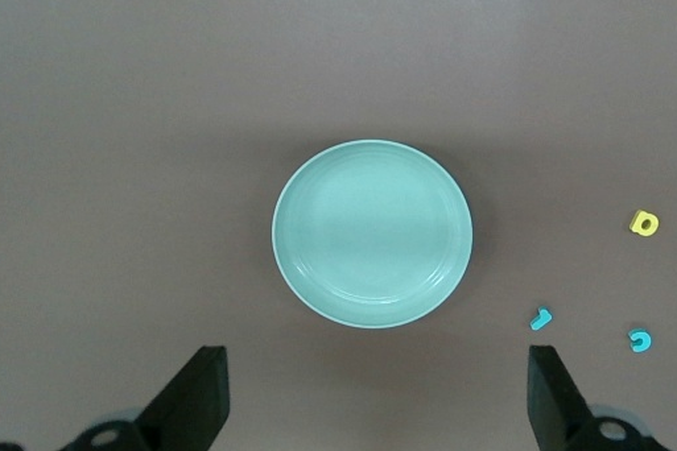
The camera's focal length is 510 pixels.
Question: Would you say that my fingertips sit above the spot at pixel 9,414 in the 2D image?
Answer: yes

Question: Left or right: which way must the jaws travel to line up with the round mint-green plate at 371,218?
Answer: left

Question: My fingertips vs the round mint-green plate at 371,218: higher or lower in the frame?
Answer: lower

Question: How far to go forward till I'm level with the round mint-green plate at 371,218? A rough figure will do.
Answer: 36 centimetres

